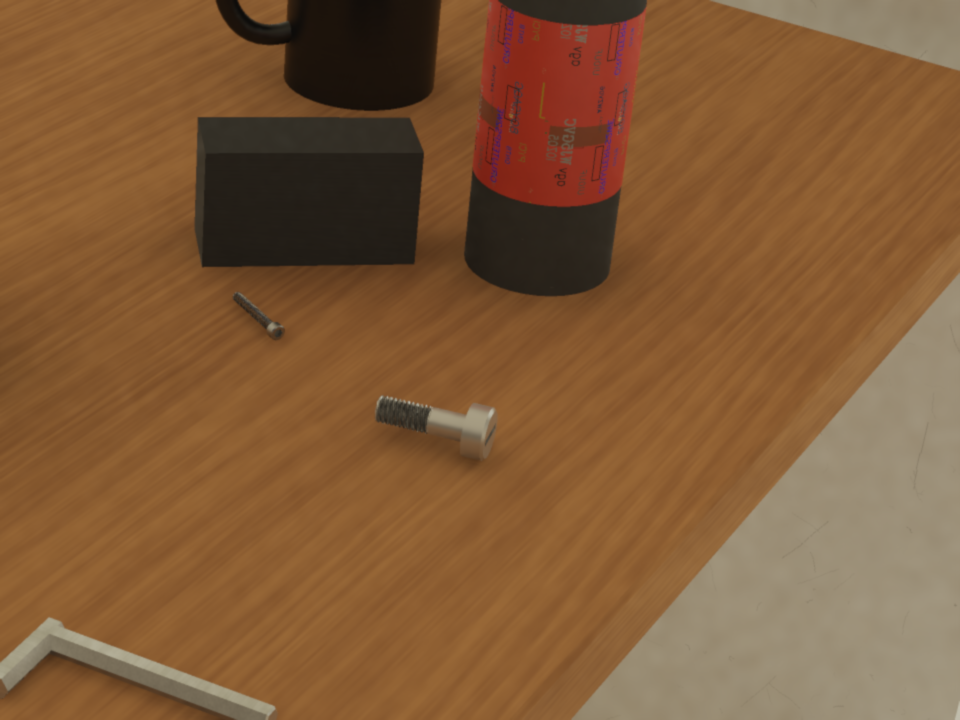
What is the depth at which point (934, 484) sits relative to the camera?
1282mm

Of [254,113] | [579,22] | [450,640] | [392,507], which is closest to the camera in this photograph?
[450,640]

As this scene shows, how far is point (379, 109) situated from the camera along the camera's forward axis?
1.012m

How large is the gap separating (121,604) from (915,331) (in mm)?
679

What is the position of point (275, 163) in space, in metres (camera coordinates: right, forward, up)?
(-0.079, 0.851, 0.076)

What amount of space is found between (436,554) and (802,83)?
45.7 cm

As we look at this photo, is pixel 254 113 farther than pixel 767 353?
Yes

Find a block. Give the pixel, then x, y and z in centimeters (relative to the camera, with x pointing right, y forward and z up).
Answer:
[307, 191], at (-6.7, 86.0, 6.6)

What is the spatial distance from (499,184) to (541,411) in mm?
106

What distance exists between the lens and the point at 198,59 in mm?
1044

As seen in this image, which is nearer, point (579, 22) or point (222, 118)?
point (579, 22)

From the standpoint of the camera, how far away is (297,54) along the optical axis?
1.012m

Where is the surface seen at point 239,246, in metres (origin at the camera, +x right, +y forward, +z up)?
(-0.095, 0.866, 0.045)

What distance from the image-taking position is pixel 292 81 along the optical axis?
102.2cm

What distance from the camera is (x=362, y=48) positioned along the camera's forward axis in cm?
99.5

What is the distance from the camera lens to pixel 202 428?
30.21 inches

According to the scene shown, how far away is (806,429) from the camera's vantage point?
83.6cm

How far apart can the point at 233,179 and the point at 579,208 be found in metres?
0.135
